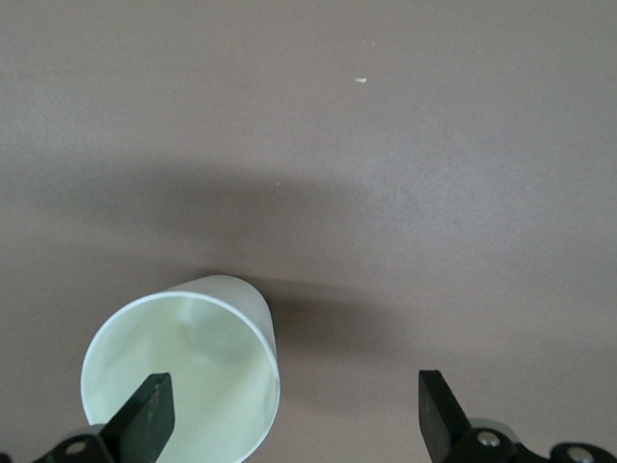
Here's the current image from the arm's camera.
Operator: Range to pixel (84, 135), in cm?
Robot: 23.8
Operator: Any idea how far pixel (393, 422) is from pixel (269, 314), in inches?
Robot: 3.9
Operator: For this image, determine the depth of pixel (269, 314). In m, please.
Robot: 0.231
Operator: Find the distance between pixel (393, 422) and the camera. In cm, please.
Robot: 24.5
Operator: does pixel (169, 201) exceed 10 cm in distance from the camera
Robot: yes
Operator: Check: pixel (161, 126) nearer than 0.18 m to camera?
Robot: no
